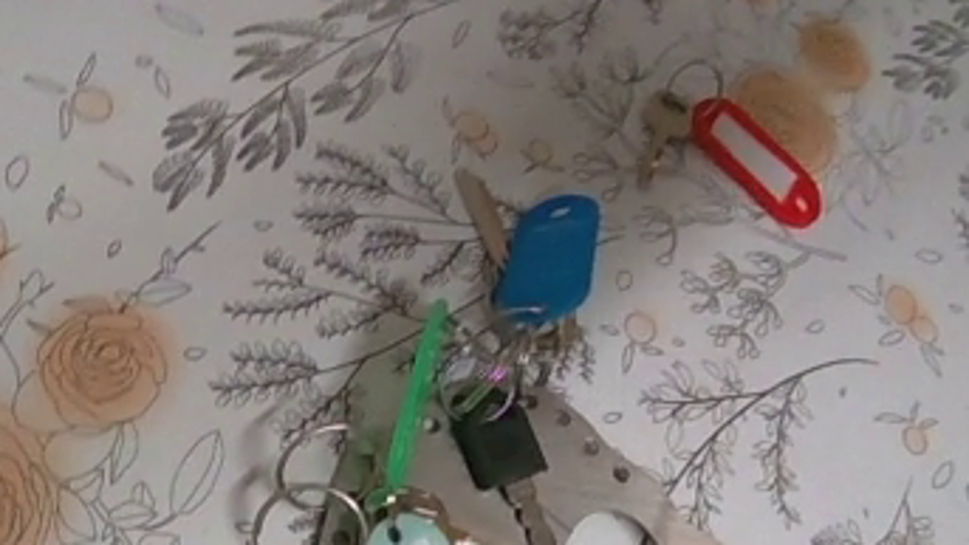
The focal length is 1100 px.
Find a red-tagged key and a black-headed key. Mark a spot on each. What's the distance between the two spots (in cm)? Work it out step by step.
Red-tagged key: at (752, 156), depth ~ 32.1 cm
Black-headed key: at (498, 444), depth ~ 25.8 cm
Gap in the image plane ~ 11.5 cm
Depth gap = 32.1 - 25.8 = 6.3 cm
Straight-line distance = sqrt(gap in the image plane**2 + depth gap**2) = sqrt(11.5**2 + 6.3**2) = 13.1 cm
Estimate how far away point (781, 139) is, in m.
0.332
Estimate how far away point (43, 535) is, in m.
0.220
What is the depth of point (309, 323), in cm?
25.7
